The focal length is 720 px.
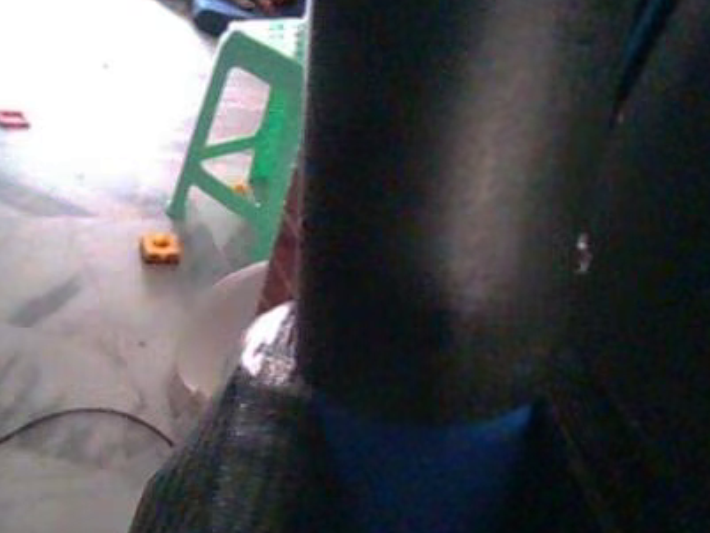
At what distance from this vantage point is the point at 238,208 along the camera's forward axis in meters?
1.399

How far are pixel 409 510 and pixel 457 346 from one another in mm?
17

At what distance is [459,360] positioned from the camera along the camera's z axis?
0.202 ft

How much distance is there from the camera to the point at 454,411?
63 mm

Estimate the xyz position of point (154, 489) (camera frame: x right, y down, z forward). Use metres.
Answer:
(-0.018, 0.020, 0.064)

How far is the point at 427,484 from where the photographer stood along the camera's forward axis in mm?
66

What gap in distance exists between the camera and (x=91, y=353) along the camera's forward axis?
1139 millimetres

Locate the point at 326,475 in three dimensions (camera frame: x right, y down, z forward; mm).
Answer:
(-2, 18, 62)

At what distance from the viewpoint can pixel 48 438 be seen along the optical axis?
98.7cm

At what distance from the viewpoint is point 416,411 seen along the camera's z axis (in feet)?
0.205

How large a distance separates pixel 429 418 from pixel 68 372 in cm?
113.3

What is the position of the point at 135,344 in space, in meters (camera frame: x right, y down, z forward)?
(-0.364, 0.129, 1.182)

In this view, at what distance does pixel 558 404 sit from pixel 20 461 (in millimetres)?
1028

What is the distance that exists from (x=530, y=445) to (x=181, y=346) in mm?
1053

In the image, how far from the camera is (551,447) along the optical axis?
6.4cm

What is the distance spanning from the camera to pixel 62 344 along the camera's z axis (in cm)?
113.7
